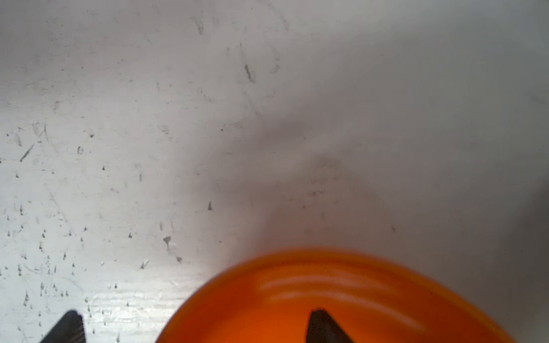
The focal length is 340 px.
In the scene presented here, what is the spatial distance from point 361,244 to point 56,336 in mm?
115

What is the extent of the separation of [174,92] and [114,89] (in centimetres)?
3.1

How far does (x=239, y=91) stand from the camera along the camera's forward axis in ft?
0.485

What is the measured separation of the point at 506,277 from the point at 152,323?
0.144m

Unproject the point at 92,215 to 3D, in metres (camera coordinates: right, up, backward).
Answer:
(-0.090, -0.021, -0.154)

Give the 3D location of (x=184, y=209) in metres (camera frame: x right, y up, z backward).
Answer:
(-0.042, -0.016, -0.152)

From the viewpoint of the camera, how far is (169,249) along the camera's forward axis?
15.4 centimetres

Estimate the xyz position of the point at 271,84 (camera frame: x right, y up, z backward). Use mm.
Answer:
(-2, 36, -147)

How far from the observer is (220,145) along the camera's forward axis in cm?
15.0

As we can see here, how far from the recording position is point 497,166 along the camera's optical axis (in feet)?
0.487

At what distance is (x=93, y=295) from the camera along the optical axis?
157 millimetres

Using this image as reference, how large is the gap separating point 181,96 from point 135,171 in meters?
0.041

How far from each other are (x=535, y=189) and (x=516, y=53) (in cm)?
4.7

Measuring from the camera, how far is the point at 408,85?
0.147 meters

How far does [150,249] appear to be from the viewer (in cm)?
15.4

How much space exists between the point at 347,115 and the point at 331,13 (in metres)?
0.040

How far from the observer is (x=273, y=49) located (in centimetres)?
14.6

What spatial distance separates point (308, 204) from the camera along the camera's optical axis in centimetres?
15.1
